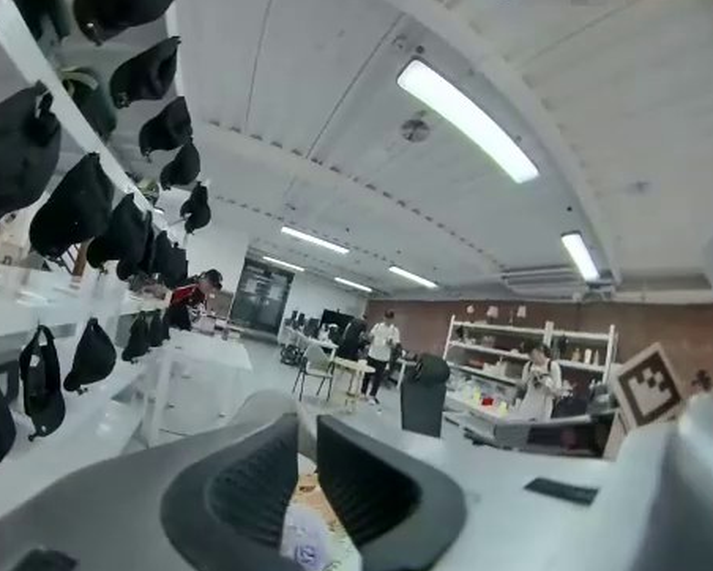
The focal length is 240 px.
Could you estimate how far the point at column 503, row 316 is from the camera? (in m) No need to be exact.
4.5
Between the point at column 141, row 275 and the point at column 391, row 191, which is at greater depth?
point at column 391, row 191
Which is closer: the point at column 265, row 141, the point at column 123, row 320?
point at column 123, row 320
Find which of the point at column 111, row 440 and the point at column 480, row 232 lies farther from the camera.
point at column 480, row 232
